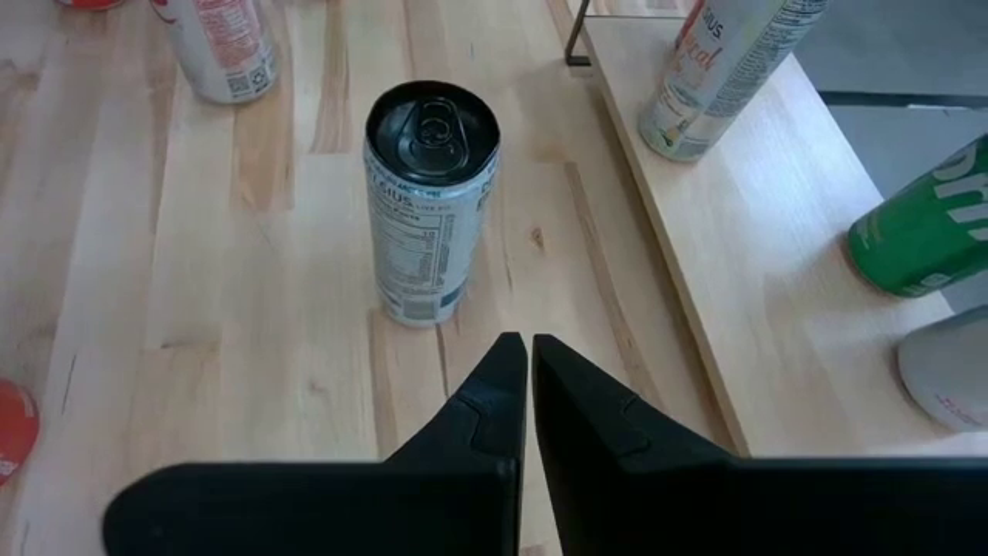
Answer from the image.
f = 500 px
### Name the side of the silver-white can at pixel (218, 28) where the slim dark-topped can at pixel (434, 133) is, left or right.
right

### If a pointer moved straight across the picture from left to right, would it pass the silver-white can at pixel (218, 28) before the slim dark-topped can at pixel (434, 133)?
yes

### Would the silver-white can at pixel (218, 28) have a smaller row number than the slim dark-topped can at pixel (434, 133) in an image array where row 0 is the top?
yes

